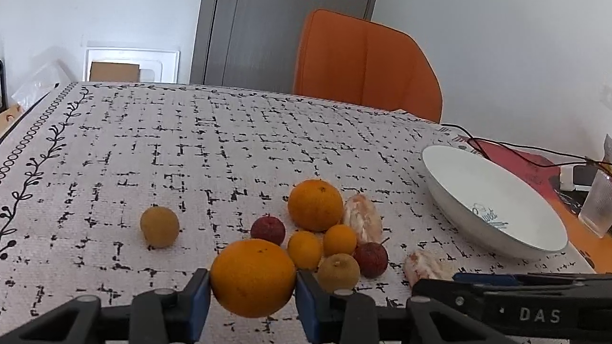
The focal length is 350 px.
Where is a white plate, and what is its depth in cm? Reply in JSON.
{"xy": [485, 200], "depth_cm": 36.8}
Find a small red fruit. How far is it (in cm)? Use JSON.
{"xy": [267, 228], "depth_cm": 23.5}
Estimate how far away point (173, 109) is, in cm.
42.0
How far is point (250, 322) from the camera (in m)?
0.188
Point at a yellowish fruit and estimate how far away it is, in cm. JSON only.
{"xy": [254, 273], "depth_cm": 13.5}
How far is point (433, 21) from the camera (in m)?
1.197
